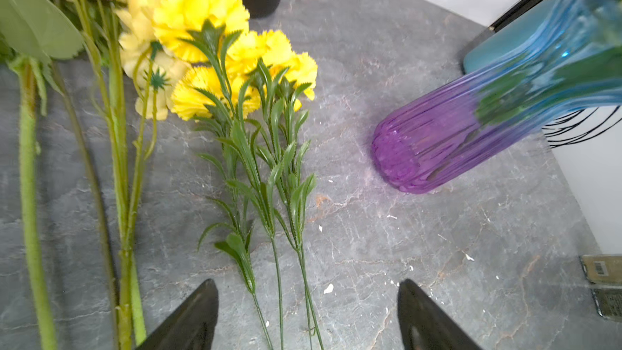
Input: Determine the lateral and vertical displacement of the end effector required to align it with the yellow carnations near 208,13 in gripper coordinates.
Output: Go 7.1 centimeters to the left and 9.6 centimeters up.
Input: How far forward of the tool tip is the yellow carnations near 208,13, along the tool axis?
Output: The yellow carnations near 208,13 is 12.9 centimeters ahead.
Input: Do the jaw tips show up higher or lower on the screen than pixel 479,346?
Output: The jaw tips are higher in the picture.
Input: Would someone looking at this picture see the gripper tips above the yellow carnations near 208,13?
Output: No.
